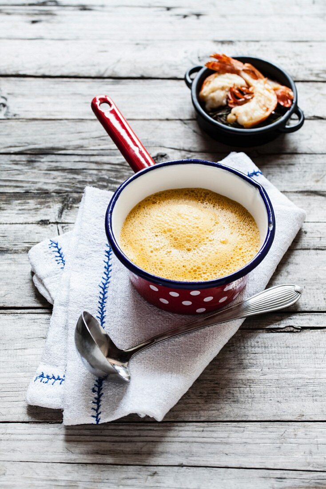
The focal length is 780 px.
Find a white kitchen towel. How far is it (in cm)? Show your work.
Pixel: (128, 317)
Opposite edges: (27, 397), (279, 192)
Span in pixels = sqrt((279 - 27)^2 + (397 - 192)^2) = 325 px
Real span: about 26.1 cm
Distance from the camera = focal length * real span / span in pixels = 780 * 26.1 / 325 = 62.6 cm
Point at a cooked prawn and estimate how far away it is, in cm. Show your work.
Pixel: (258, 89)
Opposite edges: (225, 54), (264, 119)
Span in pixels = sqrt((264 - 225)^2 + (119 - 54)^2) = 76 px
Real span: about 7.2 cm
Distance from the camera = focal length * real span / span in pixels = 780 * 7.2 / 76 = 73.9 cm
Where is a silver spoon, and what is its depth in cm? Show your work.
Pixel: (120, 358)
Opposite edges: (81, 356), (301, 292)
Span in pixels = sqrt((301 - 81)^2 + (356 - 292)^2) = 229 px
Real span: about 17.7 cm
Distance from the camera = focal length * real span / span in pixels = 780 * 17.7 / 229 = 60.3 cm
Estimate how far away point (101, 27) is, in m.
0.878
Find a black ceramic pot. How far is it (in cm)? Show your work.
Pixel: (238, 132)
Opposite edges: (191, 99), (304, 116)
Span in pixels = sqrt((304 - 191)^2 + (116 - 99)^2) = 114 px
Real span: about 10.8 cm
Distance from the camera = focal length * real span / span in pixels = 780 * 10.8 / 114 = 73.9 cm
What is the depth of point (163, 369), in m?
0.605
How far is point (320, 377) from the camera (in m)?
0.620
